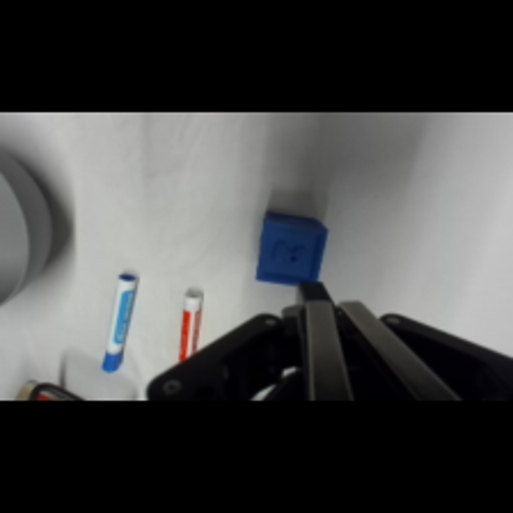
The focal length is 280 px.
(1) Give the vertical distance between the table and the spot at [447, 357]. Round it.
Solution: 19 centimeters
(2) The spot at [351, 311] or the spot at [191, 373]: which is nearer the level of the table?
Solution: the spot at [351, 311]
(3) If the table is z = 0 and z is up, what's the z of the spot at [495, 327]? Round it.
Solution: 0 centimeters
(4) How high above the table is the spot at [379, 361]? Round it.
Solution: 20 centimeters
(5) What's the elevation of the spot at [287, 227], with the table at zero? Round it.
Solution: 5 centimeters
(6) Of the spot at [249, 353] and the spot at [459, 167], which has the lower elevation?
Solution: the spot at [459, 167]
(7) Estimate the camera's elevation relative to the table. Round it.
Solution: 28 centimeters
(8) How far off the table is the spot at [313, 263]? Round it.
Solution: 5 centimeters
